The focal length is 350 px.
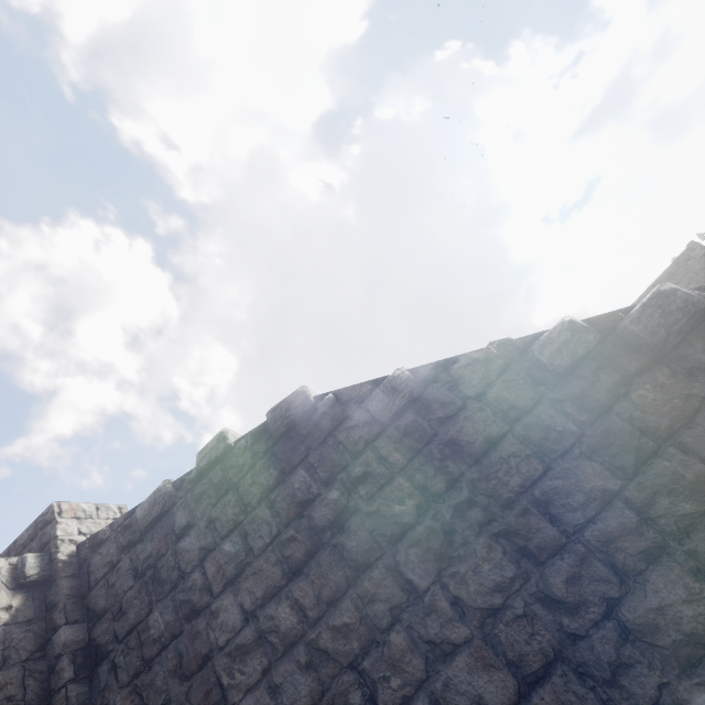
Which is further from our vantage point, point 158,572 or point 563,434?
point 158,572

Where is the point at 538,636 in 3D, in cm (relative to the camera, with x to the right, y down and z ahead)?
(148, 227, 282)

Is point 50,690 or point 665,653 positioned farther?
point 50,690

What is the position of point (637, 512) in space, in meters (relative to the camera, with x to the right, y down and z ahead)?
(2.35, 1.32, 2.91)

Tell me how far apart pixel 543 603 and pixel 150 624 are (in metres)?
4.48

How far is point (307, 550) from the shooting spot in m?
3.89

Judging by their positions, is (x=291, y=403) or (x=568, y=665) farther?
(x=291, y=403)

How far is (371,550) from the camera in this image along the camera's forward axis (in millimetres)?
3611

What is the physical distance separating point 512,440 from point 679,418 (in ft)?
4.47

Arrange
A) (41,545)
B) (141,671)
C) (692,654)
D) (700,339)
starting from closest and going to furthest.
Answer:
(692,654), (700,339), (141,671), (41,545)

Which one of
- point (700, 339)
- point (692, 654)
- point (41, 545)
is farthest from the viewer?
point (41, 545)

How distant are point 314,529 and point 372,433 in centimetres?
124

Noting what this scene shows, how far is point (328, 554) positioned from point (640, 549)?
9.15 ft

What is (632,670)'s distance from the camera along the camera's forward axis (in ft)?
8.33

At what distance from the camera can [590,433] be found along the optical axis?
130 inches

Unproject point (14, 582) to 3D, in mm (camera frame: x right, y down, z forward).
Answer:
(-4587, 3120, 4789)

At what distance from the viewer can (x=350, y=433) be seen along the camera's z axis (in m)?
4.29

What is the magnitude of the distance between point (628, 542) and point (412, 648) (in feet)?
6.67

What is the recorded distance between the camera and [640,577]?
8.96 feet

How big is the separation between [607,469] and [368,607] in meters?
2.55

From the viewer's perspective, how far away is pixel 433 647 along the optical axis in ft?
10.0

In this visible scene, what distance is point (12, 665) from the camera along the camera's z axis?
164 inches

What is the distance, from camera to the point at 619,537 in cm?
289
